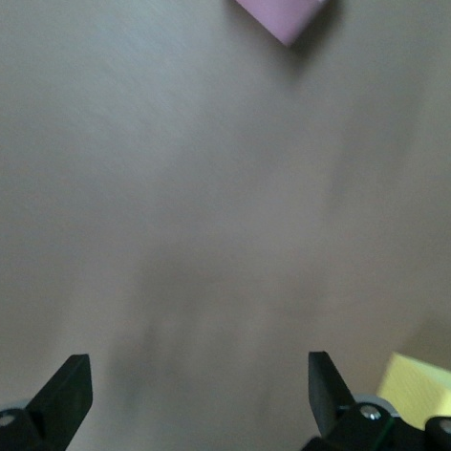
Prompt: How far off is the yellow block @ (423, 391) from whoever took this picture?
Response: 24.4 centimetres

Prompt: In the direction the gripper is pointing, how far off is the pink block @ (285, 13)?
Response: 9.2 centimetres

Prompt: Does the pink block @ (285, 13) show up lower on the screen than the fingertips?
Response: no

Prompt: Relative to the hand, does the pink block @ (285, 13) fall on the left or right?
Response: right

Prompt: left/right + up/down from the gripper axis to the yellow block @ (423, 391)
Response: right by 14.4 centimetres / down by 6.1 centimetres

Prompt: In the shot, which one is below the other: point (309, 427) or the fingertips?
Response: point (309, 427)

